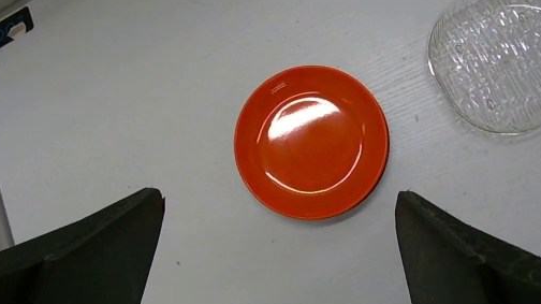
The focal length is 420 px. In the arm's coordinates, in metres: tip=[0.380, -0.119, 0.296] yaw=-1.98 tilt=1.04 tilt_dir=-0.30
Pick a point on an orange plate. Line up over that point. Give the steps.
Orange plate: at (312, 143)
Going straight down, the gripper lands at: (340, 209)
Offset right in the image ≈ -0.026 m
Offset up in the image ≈ 0.066 m
Image right, in the arm's axes = (cos(yaw), sin(yaw)) = (cos(-1.98), sin(-1.98)) = (-0.398, -0.917)
Image up, in the arm's axes = (-sin(yaw), cos(yaw)) = (0.917, -0.398)
Move = offset right · image right + offset up · image up = -0.026 · (-0.398, -0.917) + 0.066 · (0.917, -0.398) = (0.071, -0.002) m
Target = tip + move = (0.380, -0.119) + (0.071, -0.002) = (0.451, -0.121) m
Length of the move = √(0.071² + (-0.002)²) = 0.071 m
Lined up before the move (within 0.02 m)? 0.071 ≥ 0.02, so no
